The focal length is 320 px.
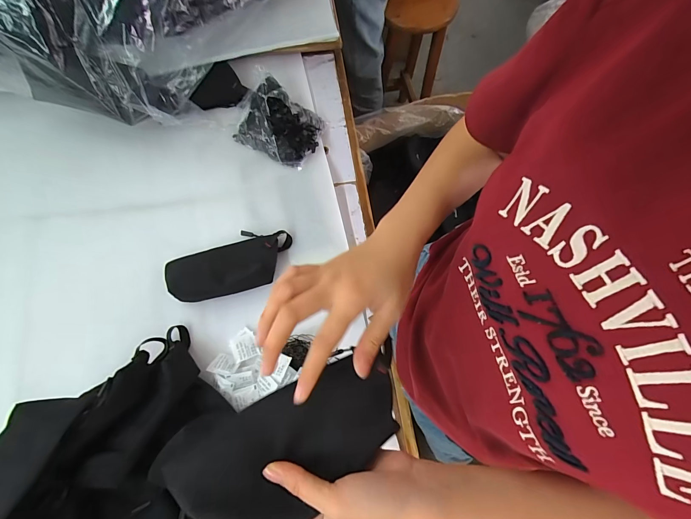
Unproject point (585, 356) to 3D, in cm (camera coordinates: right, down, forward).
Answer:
(13.4, 5.4, 17.8)

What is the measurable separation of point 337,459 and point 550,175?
0.842 feet

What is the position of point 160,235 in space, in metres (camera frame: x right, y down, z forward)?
(-0.340, -0.043, 0.586)

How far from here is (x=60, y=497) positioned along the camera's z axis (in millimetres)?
384

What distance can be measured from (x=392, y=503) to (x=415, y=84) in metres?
1.631

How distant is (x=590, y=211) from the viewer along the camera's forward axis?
18.2cm

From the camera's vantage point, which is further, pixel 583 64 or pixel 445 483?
pixel 445 483

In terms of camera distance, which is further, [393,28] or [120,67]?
[393,28]

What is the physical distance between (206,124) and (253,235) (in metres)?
0.243

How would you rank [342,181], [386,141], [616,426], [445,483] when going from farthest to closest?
[386,141], [342,181], [445,483], [616,426]

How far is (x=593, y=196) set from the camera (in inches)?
7.09

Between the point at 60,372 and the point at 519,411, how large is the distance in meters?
0.676

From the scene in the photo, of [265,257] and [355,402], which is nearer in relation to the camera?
[355,402]

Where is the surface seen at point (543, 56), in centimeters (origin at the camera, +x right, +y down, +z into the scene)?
(14.6, -15.0, 23.5)

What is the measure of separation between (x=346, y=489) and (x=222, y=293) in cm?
36.9

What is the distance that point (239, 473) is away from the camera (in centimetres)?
24.1

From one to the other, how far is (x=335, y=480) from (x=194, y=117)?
0.638 meters

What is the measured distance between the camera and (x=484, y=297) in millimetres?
244

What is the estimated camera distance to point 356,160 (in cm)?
63.4

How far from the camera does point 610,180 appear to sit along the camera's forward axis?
0.571 feet

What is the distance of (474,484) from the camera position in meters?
0.256

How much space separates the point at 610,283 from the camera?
17.6 cm

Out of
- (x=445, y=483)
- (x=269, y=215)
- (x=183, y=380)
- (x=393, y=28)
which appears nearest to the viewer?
(x=445, y=483)
